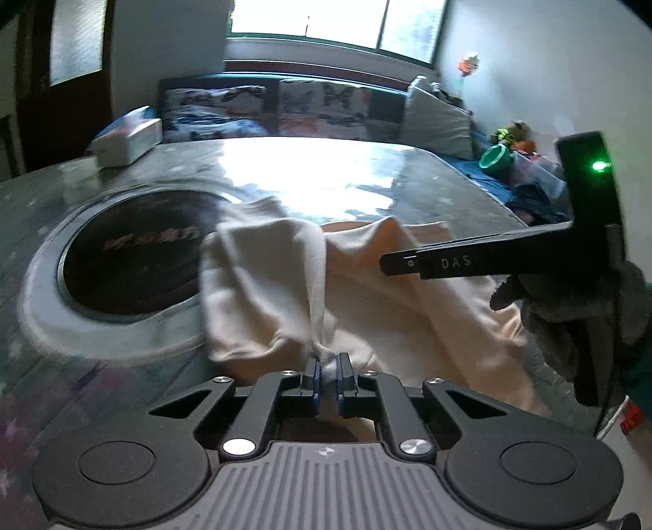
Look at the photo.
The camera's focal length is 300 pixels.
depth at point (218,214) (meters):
0.339
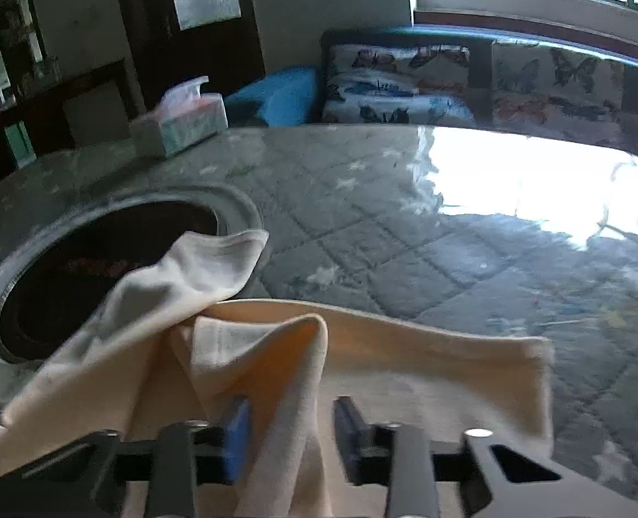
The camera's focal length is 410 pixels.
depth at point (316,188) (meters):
0.392
